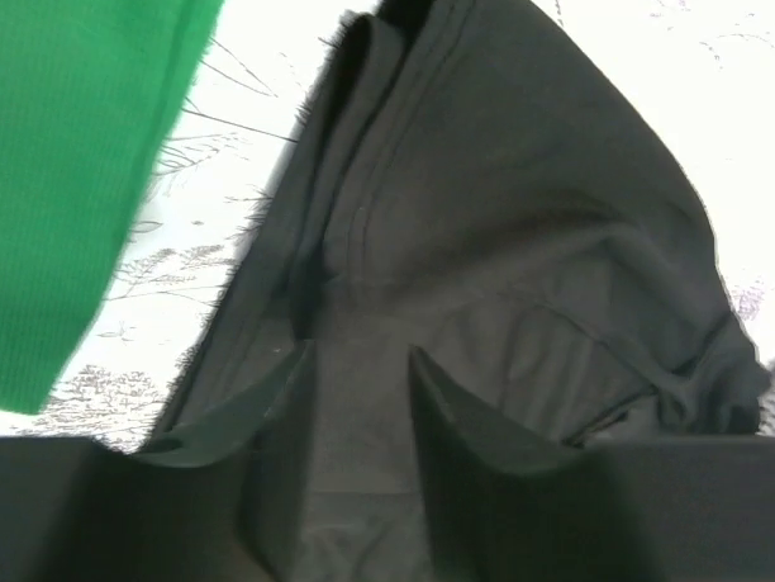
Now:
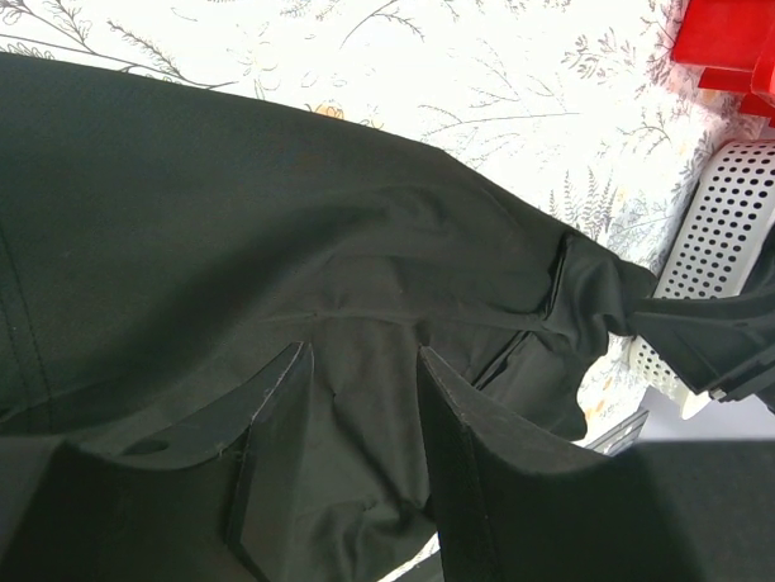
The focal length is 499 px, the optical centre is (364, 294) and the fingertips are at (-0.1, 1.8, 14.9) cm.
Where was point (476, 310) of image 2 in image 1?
[638, 349]
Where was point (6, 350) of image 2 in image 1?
[346, 225]
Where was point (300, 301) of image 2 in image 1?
[540, 277]
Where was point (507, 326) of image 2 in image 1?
[647, 376]
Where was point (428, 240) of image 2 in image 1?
[659, 262]
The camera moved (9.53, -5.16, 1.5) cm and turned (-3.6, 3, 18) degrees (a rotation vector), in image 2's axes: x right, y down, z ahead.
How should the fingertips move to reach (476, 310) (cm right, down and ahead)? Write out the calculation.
Match in image 1: (638, 349)
Lens distortion: small
With the camera's turn undone = (638, 349) rotated by (3.6, -3, -18) degrees = (604, 236)
Shift in x = 604 − 476 = 128 px
Pixels from centre = 604 − 364 = 240 px
Depth = (focal length × move right − pixels from centre × move ahead) / shift = (499 × 9.53 − 240 × 1.5) / 128 = (4755.47 − 360) / 128 = 4395.47 / 128 = 34.3 cm
Right of the camera = (x − centre x) × depth / focal length = (476 − 364) × 34.3 / 499 = 7.7 cm
Down from the camera = (y − centre y) × depth / focal length = (310 − 294) × 34.3 / 499 = 1.1 cm
From the fingertips = (right, down, depth) − fingertips = (7.7, 1.1, 34.3) − (-0.1, 1.8, 14.9) = (7.8, -0.7, 19.4) cm
Between the fingers? no
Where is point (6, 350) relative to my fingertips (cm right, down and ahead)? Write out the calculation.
Match in image 1: (346, 225)
Lens distortion: small
With the camera's turn undone = (346, 225) rotated by (3.6, -3, -18) degrees = (294, 206)
Shift in x = 294 − 6 = 288 px
Pixels from centre = 294 − 364 = -70 px
Depth = (focal length × move right − pixels from centre × move ahead) / shift = (499 × 9.53 − (-70) × 1.5) / 288 = (4755.47 − (-105)) / 288 = 4860.47 / 288 = 16.9 cm
Right of the camera ≈ -12.3 cm
Down from the camera ≈ 1.9 cm
From the fingertips = (right, down, depth) − fingertips = (-12.3, 1.9, 16.9) − (-0.1, 1.8, 14.9) = (-12.2, 0.1, 2.0) cm
Between the fingers? no
